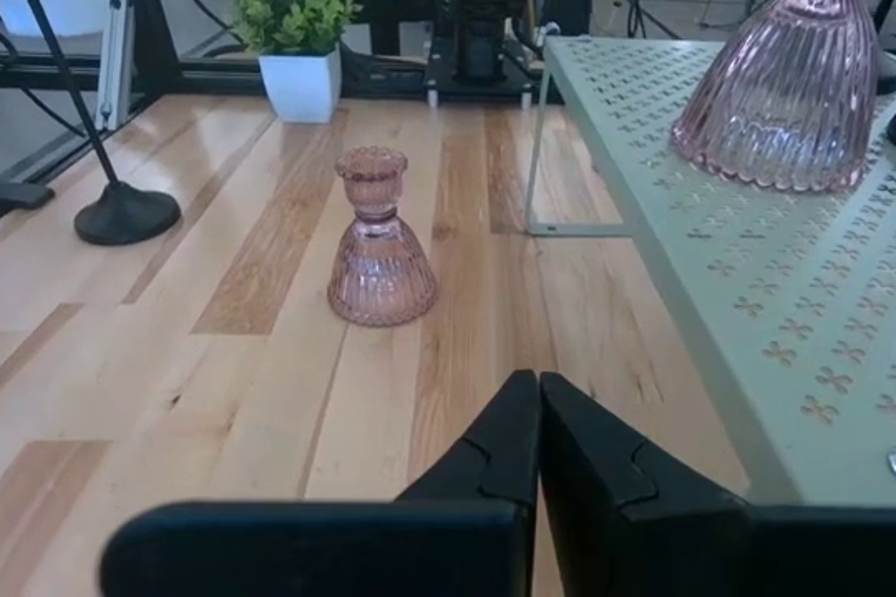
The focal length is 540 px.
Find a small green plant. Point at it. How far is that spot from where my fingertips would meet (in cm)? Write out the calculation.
Where the fingertips would meet: pixel (539, 394), depth ~ 10.9 cm
Small green plant: pixel (296, 27), depth ~ 48.7 cm
Forward = object depth - fingertip depth = 48.7 - 10.9 = 37.8 cm
Right of the fingertips ~ -18.3 cm
Down from the fingertips ~ -26.8 cm
Distance = sqrt(forward**2 + right**2 + down**2) = sqrt(37.8**2 + (-18.3)**2 + (-26.8)**2) = 49.8 cm
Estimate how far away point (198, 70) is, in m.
0.615
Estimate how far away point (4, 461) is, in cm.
23.9
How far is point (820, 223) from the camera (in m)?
0.163
